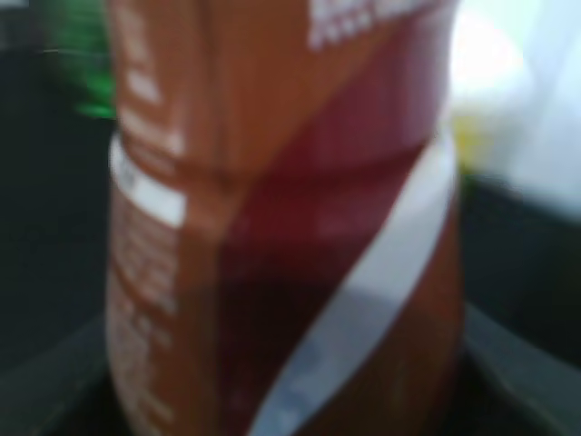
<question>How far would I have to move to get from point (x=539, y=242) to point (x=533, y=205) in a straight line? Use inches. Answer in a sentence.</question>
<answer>The real-world distance between point (x=539, y=242) and point (x=533, y=205) is approximately 1.6 in.</answer>
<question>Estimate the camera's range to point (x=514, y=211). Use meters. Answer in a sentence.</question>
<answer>Point (x=514, y=211) is at a depth of 0.316 m.</answer>
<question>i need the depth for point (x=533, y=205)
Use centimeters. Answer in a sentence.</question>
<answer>The distance between the lens and point (x=533, y=205) is 32.0 cm.</answer>
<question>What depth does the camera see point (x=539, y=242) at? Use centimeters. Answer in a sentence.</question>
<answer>Point (x=539, y=242) appears at a camera distance of 29.0 cm.</answer>
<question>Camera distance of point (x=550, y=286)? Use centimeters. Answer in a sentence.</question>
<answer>The distance from the camera to point (x=550, y=286) is 26.0 cm.</answer>
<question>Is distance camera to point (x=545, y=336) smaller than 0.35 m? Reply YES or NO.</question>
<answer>YES.</answer>
